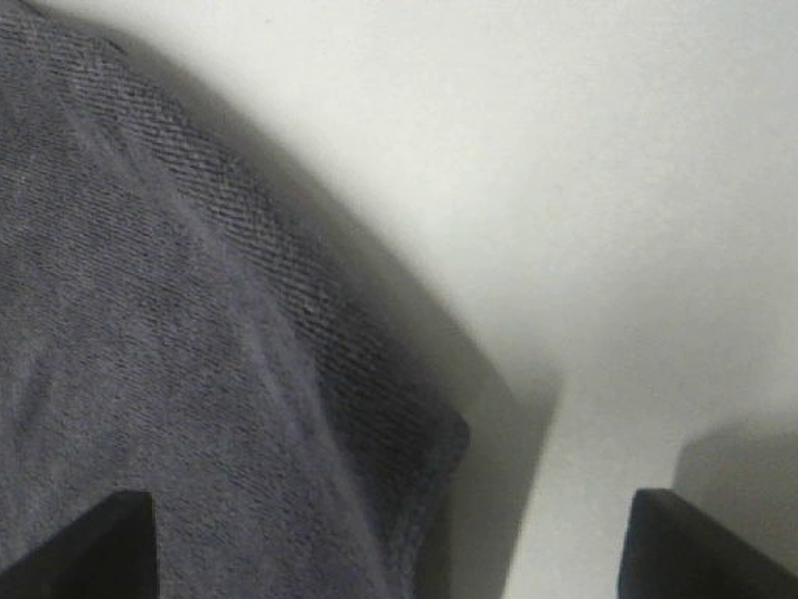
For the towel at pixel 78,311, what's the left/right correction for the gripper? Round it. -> 8 cm left
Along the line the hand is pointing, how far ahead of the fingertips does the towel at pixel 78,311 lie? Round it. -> Roughly 10 cm
